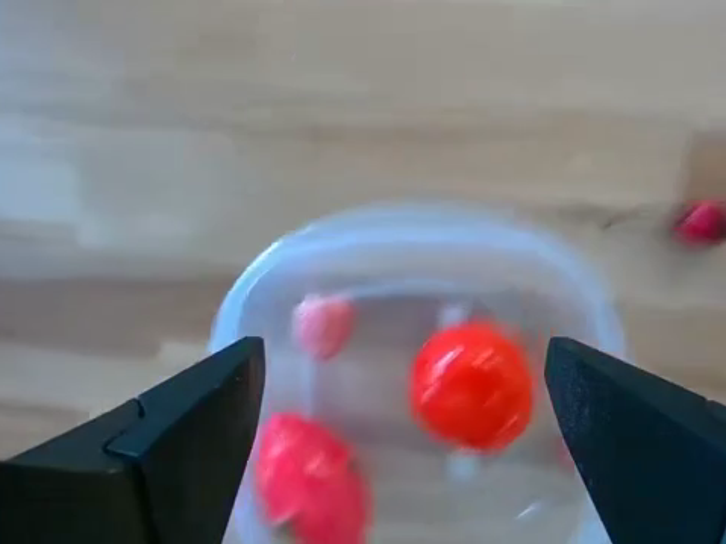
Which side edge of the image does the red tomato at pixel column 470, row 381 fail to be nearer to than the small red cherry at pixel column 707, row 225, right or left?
Right.
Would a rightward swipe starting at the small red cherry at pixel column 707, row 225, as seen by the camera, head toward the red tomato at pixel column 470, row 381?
No.
